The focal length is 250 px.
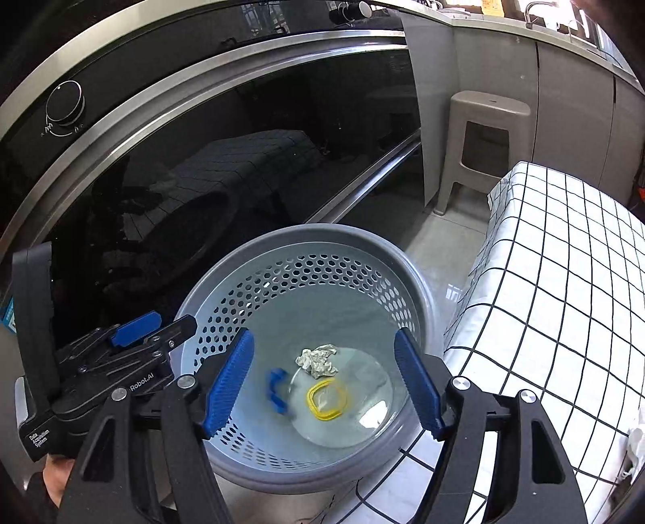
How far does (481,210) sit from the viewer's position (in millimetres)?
847

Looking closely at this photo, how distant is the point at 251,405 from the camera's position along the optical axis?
32.2cm

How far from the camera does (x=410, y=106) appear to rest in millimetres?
494

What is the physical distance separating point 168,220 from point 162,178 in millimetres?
51

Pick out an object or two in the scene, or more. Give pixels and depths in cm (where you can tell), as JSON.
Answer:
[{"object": "beige plastic stool", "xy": [491, 111], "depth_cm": 48.9}, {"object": "white checked cloth", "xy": [556, 282]}, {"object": "clear plastic cup", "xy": [343, 397]}, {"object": "crumpled paper ball", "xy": [317, 360], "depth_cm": 40.8}, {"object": "dark glass oven door", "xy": [210, 161]}, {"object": "blue scrap", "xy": [276, 388], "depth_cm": 39.5}]

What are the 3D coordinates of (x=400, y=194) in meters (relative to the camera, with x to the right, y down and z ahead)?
(0.208, -0.217, 0.627)

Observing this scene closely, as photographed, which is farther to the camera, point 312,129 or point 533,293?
point 312,129

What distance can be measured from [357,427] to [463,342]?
0.264m

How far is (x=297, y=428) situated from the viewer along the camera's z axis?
0.365 meters

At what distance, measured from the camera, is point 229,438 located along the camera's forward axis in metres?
0.191

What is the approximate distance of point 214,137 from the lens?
0.236 metres

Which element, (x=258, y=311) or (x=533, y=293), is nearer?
(x=533, y=293)

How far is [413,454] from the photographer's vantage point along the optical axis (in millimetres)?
131

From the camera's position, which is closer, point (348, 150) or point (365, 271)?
point (365, 271)

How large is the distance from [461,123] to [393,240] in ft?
1.515

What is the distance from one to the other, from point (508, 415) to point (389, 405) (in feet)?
1.129

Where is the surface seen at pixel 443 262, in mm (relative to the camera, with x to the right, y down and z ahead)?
(396, -41, 756)

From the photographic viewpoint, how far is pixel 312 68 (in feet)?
0.899
